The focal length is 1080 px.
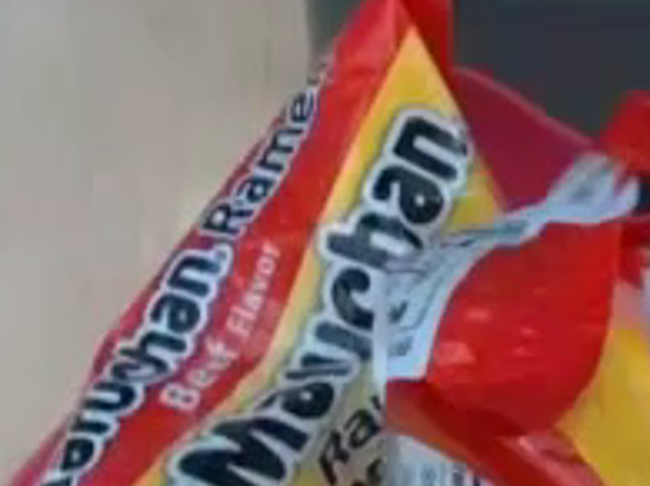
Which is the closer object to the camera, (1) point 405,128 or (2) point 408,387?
(2) point 408,387

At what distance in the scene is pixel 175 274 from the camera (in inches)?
7.01

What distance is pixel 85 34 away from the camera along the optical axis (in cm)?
29.9

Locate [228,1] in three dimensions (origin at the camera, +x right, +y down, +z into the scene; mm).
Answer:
(-23, -63, 307)

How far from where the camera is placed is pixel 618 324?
10.1 centimetres

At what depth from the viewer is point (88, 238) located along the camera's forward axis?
26.9 cm

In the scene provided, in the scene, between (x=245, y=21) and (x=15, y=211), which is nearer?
(x=15, y=211)

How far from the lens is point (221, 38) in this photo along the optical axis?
0.300 m

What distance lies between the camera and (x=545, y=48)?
25.5 cm

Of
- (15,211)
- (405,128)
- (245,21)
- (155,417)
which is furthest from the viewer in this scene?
(245,21)

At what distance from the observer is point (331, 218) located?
0.573ft

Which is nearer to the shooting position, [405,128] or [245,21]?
[405,128]

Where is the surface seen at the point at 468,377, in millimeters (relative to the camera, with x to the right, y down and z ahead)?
(13, 12, 94)

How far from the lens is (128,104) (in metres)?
0.288

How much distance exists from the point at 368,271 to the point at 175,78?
0.138 metres

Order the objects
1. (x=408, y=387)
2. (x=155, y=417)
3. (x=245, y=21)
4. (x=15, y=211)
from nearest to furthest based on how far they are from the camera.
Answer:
(x=408, y=387) < (x=155, y=417) < (x=15, y=211) < (x=245, y=21)

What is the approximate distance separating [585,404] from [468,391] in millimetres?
10

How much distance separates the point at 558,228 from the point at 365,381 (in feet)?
0.171

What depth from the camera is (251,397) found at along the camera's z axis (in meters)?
0.157

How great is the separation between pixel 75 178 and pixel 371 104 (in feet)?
0.375

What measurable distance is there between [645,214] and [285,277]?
0.063 meters

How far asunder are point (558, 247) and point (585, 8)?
0.145 meters

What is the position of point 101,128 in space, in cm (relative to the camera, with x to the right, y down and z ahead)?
(-5.2, -2.7, 28.4)
